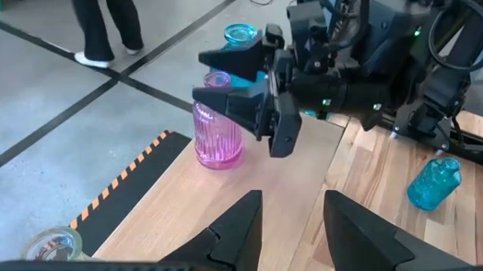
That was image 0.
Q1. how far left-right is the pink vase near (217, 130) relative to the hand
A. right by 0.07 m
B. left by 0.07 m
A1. B

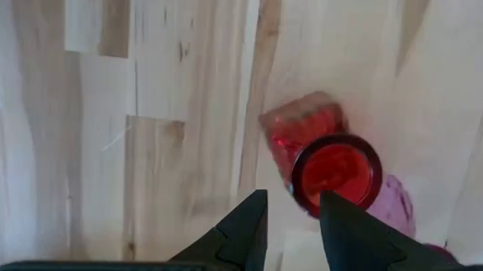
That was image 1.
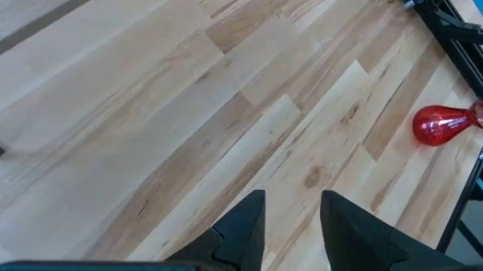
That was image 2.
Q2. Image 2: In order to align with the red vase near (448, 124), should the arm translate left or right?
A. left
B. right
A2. B

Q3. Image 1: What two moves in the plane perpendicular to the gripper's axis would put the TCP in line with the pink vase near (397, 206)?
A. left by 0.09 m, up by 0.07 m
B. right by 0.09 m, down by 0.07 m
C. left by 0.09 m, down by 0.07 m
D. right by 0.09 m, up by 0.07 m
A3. B

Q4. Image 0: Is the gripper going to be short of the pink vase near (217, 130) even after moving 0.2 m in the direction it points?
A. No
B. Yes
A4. B

